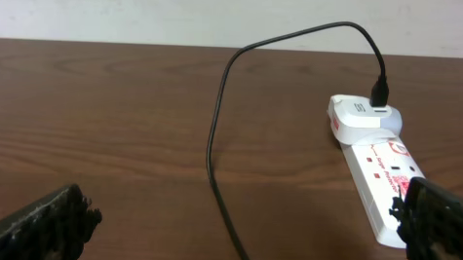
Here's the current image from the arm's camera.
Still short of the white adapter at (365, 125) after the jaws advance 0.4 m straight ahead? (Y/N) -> N
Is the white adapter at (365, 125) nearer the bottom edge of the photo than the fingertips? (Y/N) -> N
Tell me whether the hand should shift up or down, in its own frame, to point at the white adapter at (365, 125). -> Down
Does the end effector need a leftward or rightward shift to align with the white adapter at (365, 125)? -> Right
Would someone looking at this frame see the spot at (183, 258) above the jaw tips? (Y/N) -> N
